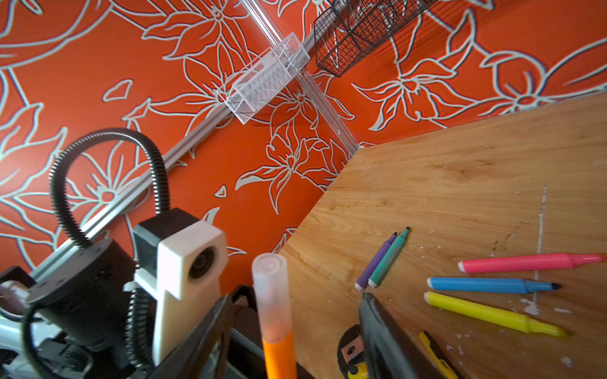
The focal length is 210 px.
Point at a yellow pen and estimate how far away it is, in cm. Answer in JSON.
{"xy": [513, 320], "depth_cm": 21.7}
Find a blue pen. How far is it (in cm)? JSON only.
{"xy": [477, 285], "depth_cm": 25.9}
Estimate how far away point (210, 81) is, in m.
0.67
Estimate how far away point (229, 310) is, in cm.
8.7
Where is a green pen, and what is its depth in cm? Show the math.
Location: (390, 255)
Endpoints: (371, 286), (408, 227)
Apparent size = √((408 − 371)² + (286 − 227)²) = 70 px
Physical size ≈ 12.4 cm
Distance = focal length × physical size / apparent size = 210 × 12.4 / 70 = 37.2 cm
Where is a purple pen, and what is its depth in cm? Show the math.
Location: (361, 283)
Endpoints: (357, 289), (396, 232)
Apparent size = √((396 − 357)² + (289 − 232)²) = 69 px
Physical size ≈ 12.4 cm
Distance = focal length × physical size / apparent size = 210 × 12.4 / 69 = 37.7 cm
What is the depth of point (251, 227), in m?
0.71
